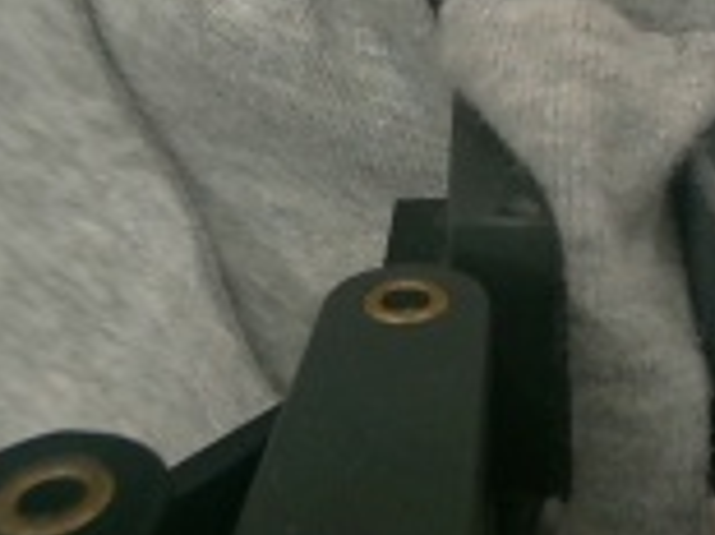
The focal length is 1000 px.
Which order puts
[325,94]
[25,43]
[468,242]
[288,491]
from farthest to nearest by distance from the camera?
[25,43] → [325,94] → [468,242] → [288,491]

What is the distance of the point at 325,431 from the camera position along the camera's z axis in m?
0.063

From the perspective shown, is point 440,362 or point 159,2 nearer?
point 440,362

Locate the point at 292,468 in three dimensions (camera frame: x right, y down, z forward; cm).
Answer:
(-0.3, 1.2, 6.1)

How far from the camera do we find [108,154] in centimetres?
12.6

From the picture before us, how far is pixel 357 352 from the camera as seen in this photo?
70mm

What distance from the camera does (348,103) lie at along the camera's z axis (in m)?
0.109

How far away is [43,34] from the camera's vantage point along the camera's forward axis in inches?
5.30

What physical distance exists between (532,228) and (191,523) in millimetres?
33

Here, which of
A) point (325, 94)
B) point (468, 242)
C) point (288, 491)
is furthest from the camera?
point (325, 94)

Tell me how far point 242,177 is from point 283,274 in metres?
0.012

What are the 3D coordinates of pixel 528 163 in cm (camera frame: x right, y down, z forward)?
(1.5, -0.9, 8.6)

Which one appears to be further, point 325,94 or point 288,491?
point 325,94

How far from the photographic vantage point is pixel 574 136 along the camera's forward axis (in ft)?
0.276

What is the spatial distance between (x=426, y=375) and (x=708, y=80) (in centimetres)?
4.2

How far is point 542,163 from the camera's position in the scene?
85mm

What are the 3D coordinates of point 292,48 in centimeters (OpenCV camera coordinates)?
(-0.7, -2.4, 11.0)

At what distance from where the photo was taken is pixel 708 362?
8.2 centimetres

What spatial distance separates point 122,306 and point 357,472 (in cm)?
6.7

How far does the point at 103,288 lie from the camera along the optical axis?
0.123m

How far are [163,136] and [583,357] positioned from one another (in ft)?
0.214

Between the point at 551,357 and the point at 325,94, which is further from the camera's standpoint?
the point at 325,94

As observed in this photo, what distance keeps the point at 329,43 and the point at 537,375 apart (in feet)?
0.150
